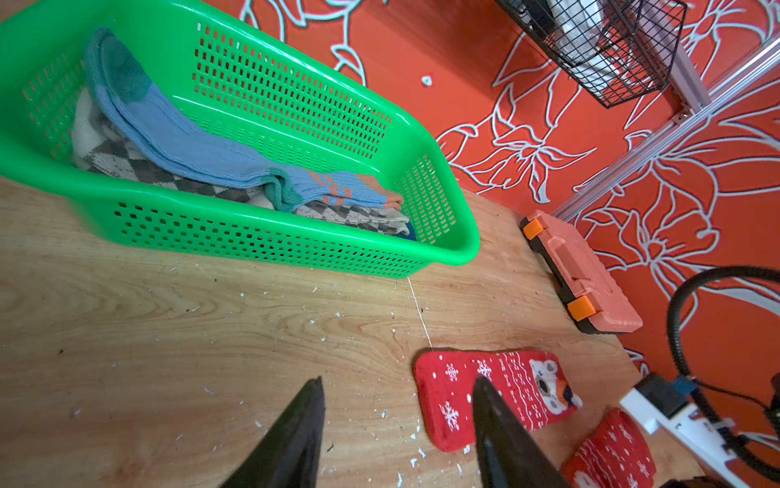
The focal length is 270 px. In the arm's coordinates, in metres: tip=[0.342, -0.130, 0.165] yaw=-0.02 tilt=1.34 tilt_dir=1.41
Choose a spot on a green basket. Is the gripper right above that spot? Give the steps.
Green basket: at (282, 104)
Spot straight below the gripper: (280, 468)
Error right in the picture ≈ -0.115 m
Error up in the picture ≈ 0.332 m
Picture right, in the arm's axes = (cos(yaw), sin(yaw)) = (cos(-0.02), sin(-0.02)) = (1.000, -0.020)
Picture up, in the arm's axes = (-sin(yaw), cos(yaw)) = (0.020, 1.000)
Move = error right × picture right + error up × picture up = -0.115 × (1.000, -0.020) + 0.332 × (0.020, 1.000) = (-0.108, 0.334) m
Target = tip + move = (0.342, -0.130) + (-0.108, 0.334) = (0.234, 0.204) m
Distance to move = √((-0.108)² + 0.334²) = 0.351 m
Lined up (within 0.02 m)? 0.351 ≥ 0.02, so no
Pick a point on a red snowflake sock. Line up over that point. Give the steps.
Red snowflake sock: at (526, 378)
Spot straight below the gripper: (280, 468)
Error right in the picture ≈ 0.280 m
Error up in the picture ≈ 0.108 m
Picture right, in the arm's axes = (cos(yaw), sin(yaw)) = (cos(-0.02), sin(-0.02)) = (1.000, -0.020)
Picture up, in the arm's axes = (-sin(yaw), cos(yaw)) = (0.020, 1.000)
Move = error right × picture right + error up × picture up = 0.280 × (1.000, -0.020) + 0.108 × (0.020, 1.000) = (0.282, 0.102) m
Target = tip + move = (0.342, -0.130) + (0.282, 0.102) = (0.624, -0.028) m
Distance to move = √(0.282² + 0.102²) = 0.300 m
Lined up already (within 0.02 m)? 0.300 ≥ 0.02, so no
